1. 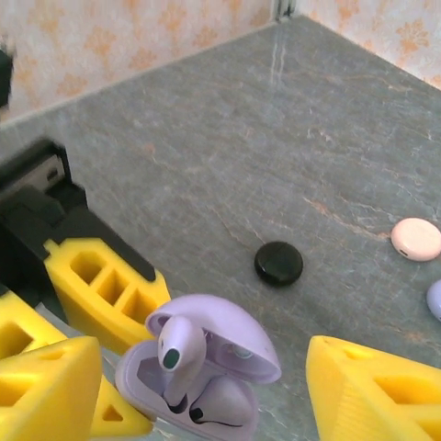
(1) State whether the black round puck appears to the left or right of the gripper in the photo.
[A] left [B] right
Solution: [B] right
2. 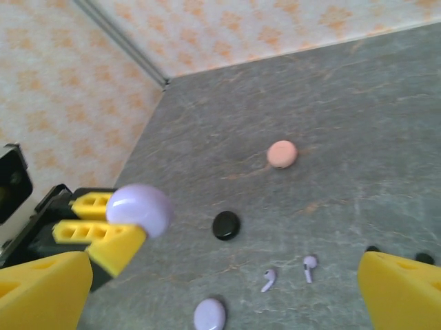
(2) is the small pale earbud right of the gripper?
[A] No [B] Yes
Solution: [B] Yes
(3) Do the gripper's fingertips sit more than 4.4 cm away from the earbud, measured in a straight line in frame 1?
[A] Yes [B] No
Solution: [B] No
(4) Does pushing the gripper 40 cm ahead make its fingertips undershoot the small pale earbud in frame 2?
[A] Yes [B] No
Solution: [B] No
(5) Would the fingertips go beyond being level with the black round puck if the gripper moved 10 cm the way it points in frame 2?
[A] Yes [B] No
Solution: [B] No
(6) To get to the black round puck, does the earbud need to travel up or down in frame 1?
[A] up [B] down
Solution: [A] up
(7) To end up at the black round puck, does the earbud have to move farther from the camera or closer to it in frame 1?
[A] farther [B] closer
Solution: [A] farther
